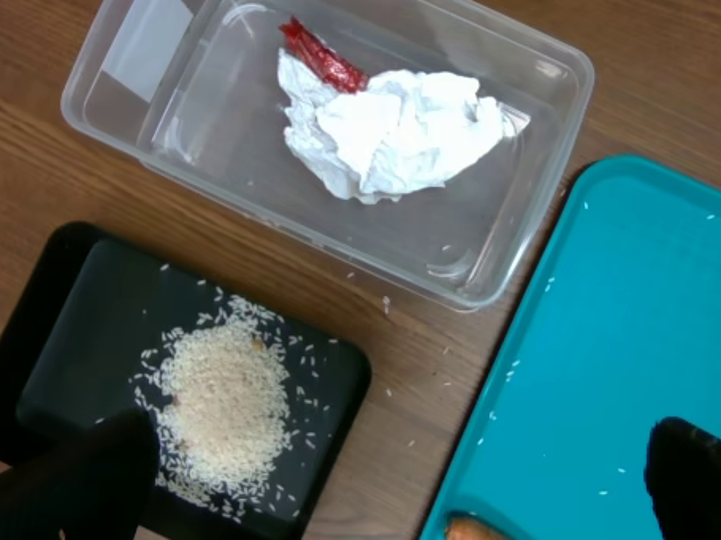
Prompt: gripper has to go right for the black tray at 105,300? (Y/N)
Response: N

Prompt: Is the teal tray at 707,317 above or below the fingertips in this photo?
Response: The teal tray at 707,317 appears above the fingertips in the photo.

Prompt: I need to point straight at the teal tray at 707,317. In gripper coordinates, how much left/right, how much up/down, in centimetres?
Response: It's 25.0 centimetres to the right and 15.9 centimetres down.

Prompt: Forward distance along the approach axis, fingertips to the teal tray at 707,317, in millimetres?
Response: Around 287 millimetres forward.

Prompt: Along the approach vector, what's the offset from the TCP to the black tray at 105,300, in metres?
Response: 0.292 metres along the approach axis.

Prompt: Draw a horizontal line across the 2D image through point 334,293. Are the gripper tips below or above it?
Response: In the 2D image, the gripper tips are below point 334,293.

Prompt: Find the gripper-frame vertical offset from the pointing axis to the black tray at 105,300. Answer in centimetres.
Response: Move the gripper 14.7 centimetres down.

